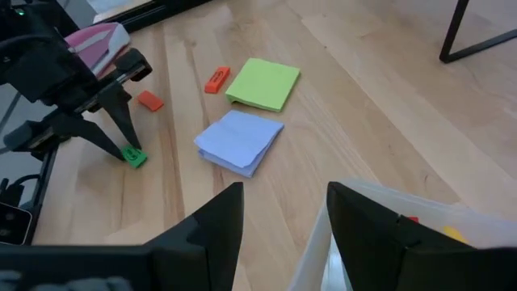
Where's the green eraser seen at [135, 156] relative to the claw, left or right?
left
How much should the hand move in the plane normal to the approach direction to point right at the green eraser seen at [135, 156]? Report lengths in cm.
left by 16.6, down by 7.0
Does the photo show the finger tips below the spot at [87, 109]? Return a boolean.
True
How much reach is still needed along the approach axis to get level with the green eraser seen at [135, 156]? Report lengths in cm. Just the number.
20.3
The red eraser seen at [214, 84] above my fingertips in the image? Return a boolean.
True
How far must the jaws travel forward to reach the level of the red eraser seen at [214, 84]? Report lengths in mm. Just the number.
281
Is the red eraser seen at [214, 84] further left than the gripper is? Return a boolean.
True
